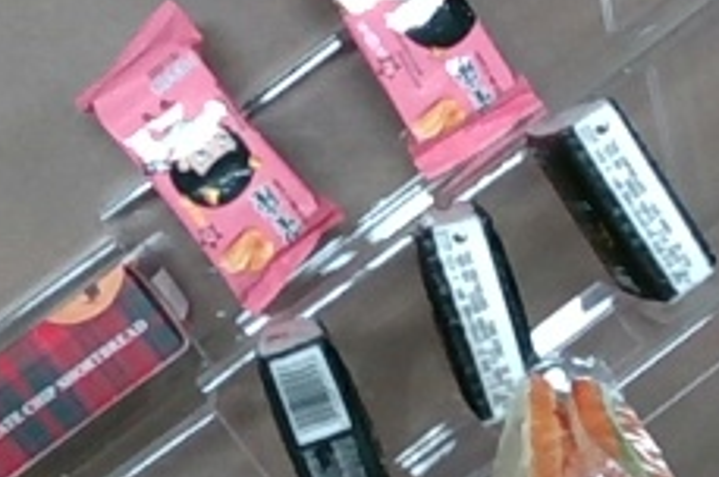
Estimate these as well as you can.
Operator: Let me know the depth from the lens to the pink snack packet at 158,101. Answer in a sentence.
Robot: The camera is separated from the pink snack packet at 158,101 by 49.0 centimetres.
